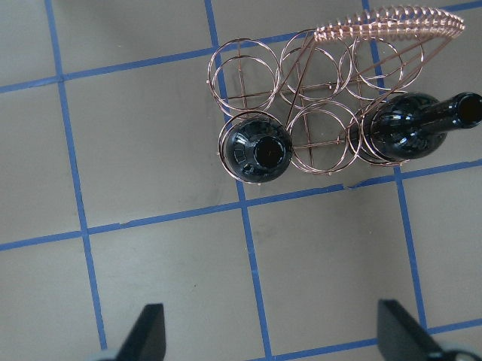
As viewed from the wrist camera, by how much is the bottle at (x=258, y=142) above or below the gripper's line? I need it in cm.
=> 7.4 centimeters up.
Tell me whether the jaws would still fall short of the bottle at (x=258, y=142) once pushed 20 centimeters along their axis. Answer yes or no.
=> No.
